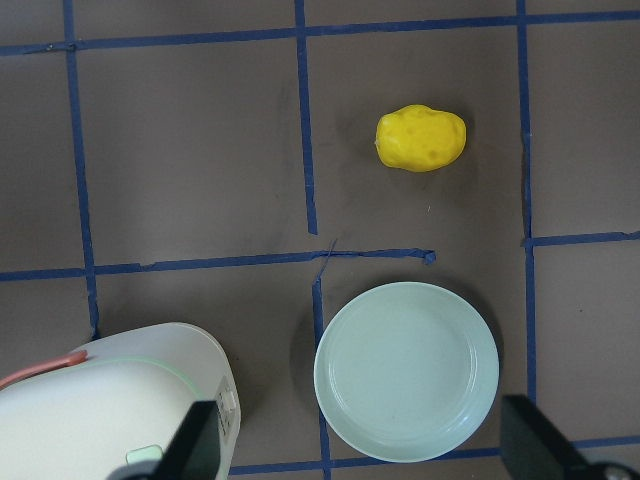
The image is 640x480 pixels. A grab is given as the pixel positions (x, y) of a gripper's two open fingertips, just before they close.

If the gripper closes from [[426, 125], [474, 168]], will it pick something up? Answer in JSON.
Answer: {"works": false, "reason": "finger_hits_object"}

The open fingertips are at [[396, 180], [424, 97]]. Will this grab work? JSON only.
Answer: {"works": true}

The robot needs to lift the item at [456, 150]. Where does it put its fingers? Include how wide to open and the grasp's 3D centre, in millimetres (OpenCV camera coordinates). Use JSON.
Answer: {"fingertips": [[407, 181], [428, 99]], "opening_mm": 85, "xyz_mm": [98, -102, 477]}

